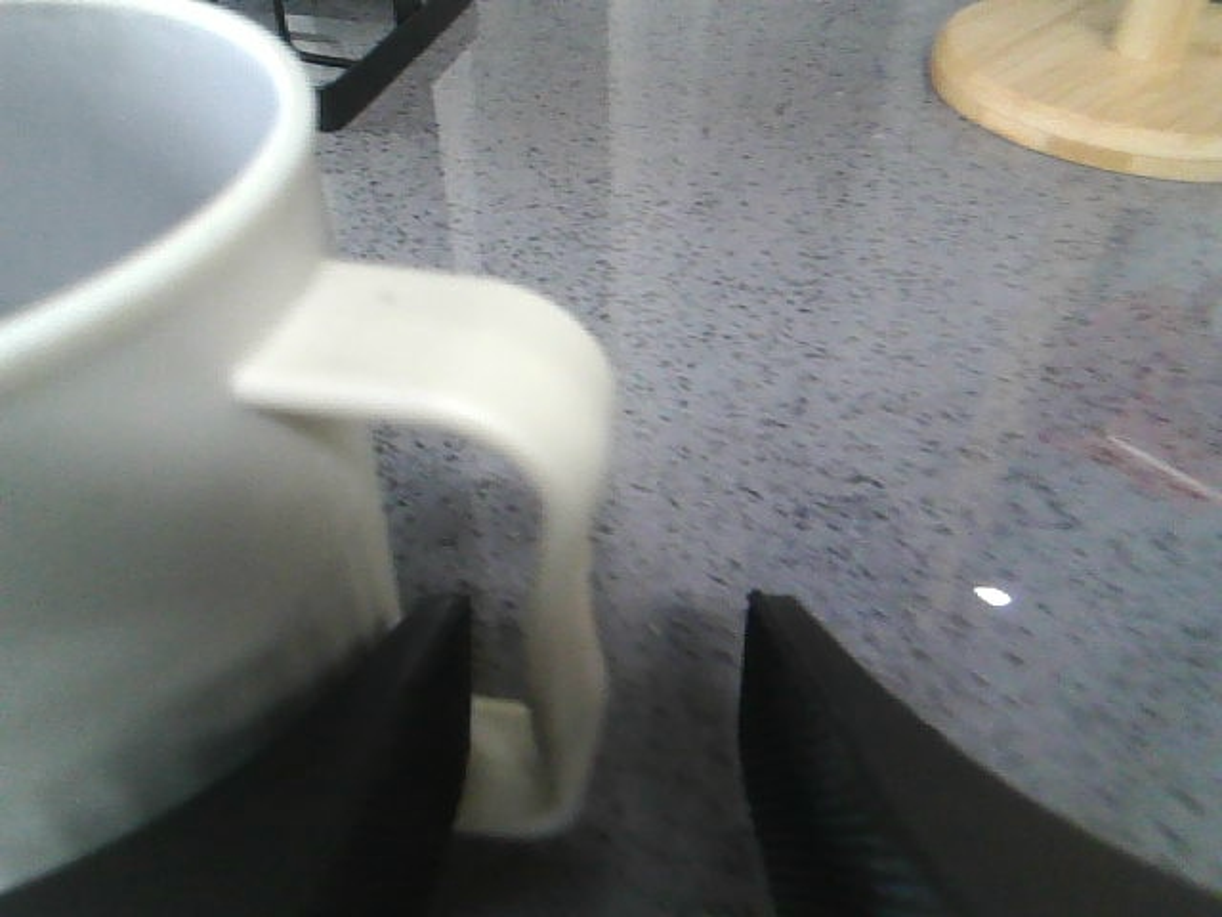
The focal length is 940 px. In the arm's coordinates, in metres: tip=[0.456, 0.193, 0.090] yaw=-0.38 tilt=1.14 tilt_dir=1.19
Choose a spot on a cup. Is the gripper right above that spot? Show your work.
Cup: pixel (201, 367)
Going straight down, the gripper lands at: (628, 694)
Offset right in the picture ≈ -0.034 m
Offset up in the picture ≈ -0.002 m
Picture right, in the arm's axes = (cos(yaw), sin(yaw)) = (cos(-0.38), sin(-0.38)) = (0.929, -0.371)
Picture up, in the arm's axes = (-sin(yaw), cos(yaw)) = (0.371, 0.929)
Move = offset right × picture right + offset up × picture up = -0.034 × (0.929, -0.371) + (-0.002) × (0.371, 0.929) = (-0.032, 0.011) m
Goal = tip + move = (0.456, 0.193) + (-0.032, 0.011) = (0.424, 0.204) m
Distance to move = √((-0.032)² + 0.011²) = 0.034 m
Lined up (within 0.02 m)? 0.034 ≥ 0.02, so no
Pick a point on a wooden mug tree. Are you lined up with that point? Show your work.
Wooden mug tree: pixel (1110, 85)
Going straight down, the gripper lands at: (628, 694)
Offset right in the picture ≈ 0.152 m
Offset up in the picture ≈ 0.222 m
Picture right, in the arm's axes = (cos(yaw), sin(yaw)) = (cos(-0.38), sin(-0.38)) = (0.929, -0.371)
Picture up, in the arm's axes = (-sin(yaw), cos(yaw)) = (0.371, 0.929)
Move = offset right × picture right + offset up × picture up = 0.152 × (0.929, -0.371) + 0.222 × (0.371, 0.929) = (0.224, 0.150) m
Goal = tip + move = (0.456, 0.193) + (0.224, 0.150) = (0.680, 0.343) m
Distance to move = √(0.224² + 0.150²) = 0.270 m
Lined up (within 0.02 m)? 0.270 ≥ 0.02, so no
